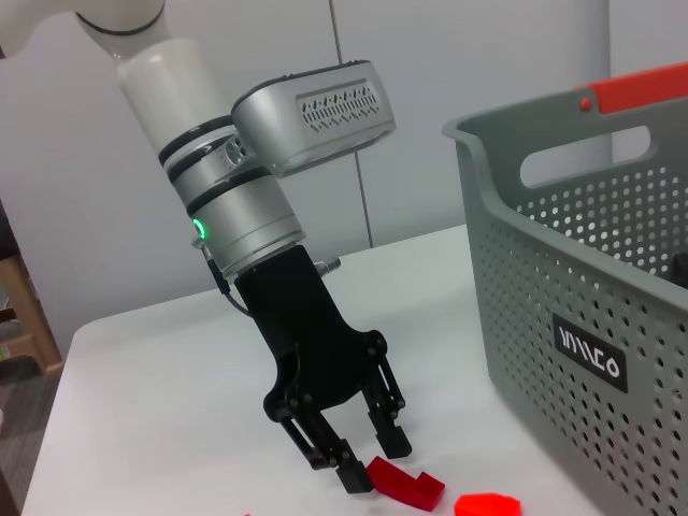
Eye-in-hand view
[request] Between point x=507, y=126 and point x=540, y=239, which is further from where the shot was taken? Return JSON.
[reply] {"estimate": "point x=507, y=126"}
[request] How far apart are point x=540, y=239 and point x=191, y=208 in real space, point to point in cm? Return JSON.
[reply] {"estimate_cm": 19.9}
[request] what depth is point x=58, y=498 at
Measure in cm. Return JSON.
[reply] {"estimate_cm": 45.5}
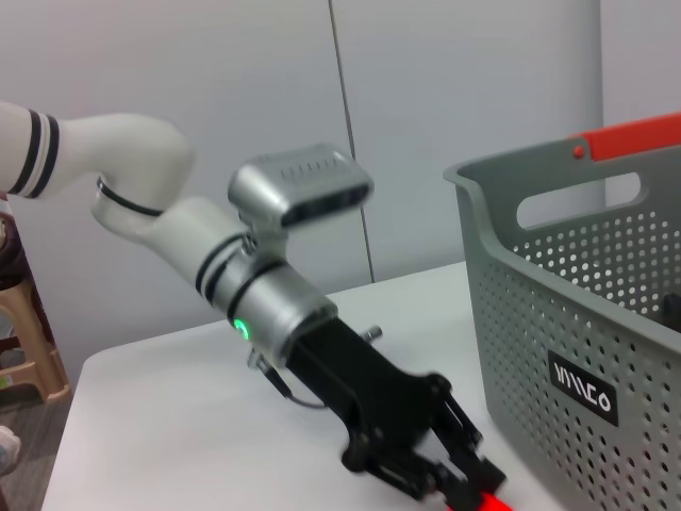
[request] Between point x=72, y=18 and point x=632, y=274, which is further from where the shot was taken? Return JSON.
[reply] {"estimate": "point x=72, y=18"}
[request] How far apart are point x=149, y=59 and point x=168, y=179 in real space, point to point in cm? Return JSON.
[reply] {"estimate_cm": 29.0}
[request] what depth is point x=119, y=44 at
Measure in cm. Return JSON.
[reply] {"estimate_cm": 71.0}
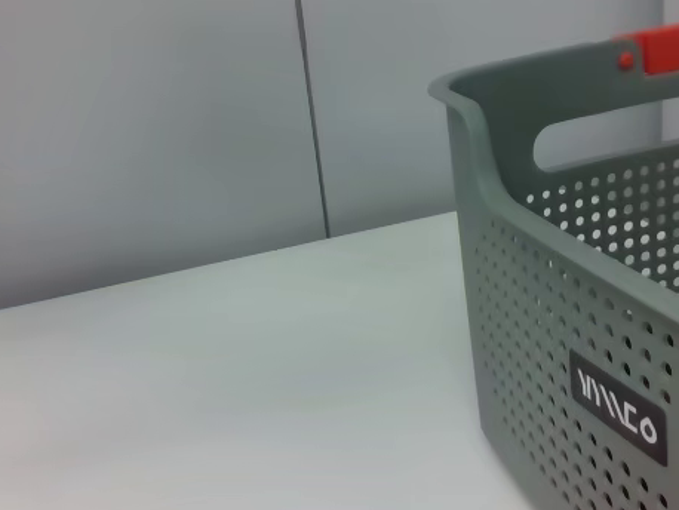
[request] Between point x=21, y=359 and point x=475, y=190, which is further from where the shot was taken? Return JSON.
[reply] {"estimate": "point x=21, y=359"}
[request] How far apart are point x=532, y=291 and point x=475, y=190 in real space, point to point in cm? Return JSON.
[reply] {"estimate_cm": 5.6}
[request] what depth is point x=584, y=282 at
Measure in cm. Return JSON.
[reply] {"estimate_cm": 32.4}
